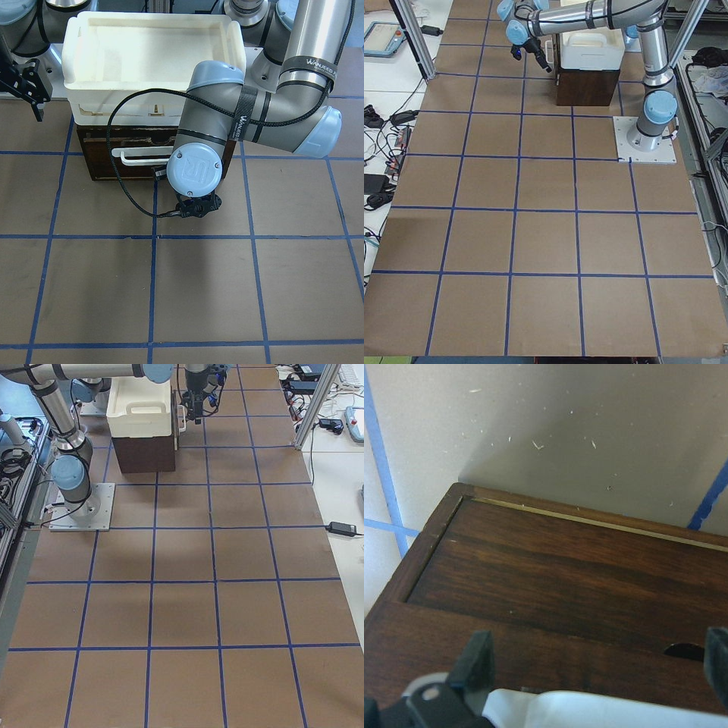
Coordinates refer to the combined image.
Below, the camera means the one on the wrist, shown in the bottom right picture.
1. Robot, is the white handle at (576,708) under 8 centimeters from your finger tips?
yes
